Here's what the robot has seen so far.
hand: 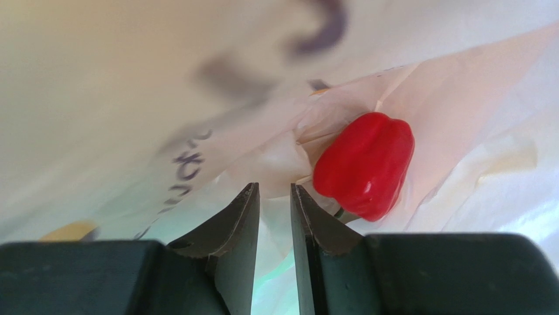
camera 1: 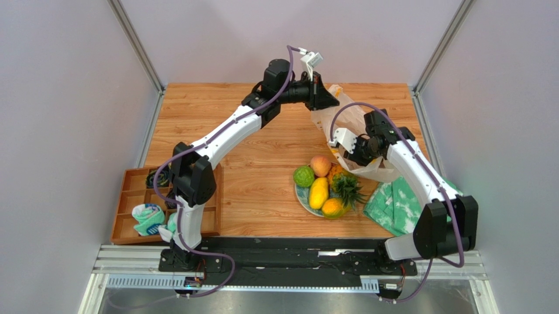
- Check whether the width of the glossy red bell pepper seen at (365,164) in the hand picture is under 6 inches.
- Yes
